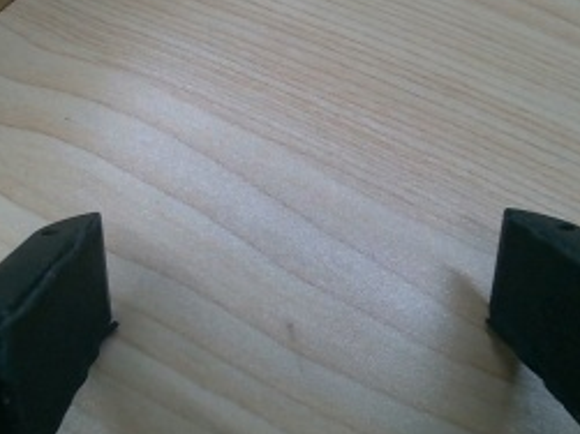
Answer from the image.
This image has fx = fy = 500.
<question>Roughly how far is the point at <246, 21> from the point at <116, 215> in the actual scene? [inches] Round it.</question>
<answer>3</answer>
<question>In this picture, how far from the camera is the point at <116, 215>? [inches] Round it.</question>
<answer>4</answer>
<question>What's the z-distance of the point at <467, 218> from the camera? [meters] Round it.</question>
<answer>0.12</answer>
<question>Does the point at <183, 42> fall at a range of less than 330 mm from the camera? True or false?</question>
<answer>True.</answer>
